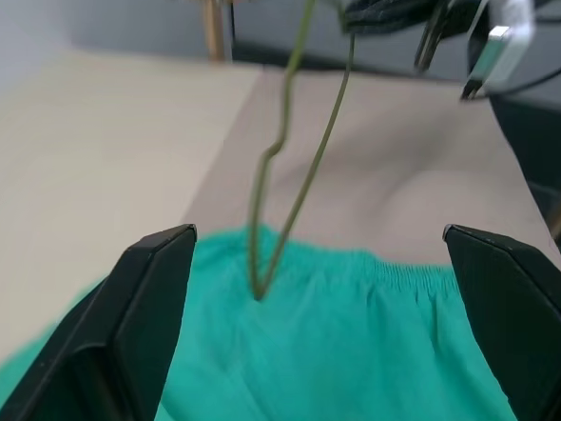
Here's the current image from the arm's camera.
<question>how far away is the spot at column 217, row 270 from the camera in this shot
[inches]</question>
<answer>The spot at column 217, row 270 sits about 12.4 in away.</answer>
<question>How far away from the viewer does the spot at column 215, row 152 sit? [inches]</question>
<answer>I'd say 18.6 in.</answer>
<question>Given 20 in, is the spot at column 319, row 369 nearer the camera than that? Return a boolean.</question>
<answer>True</answer>
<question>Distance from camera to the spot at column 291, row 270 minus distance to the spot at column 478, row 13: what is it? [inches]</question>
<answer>2.6 in.</answer>
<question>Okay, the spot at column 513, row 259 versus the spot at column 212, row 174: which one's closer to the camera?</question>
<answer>The spot at column 513, row 259 is the nearer one.</answer>
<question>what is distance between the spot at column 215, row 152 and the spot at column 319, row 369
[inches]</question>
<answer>Around 11.9 in.</answer>
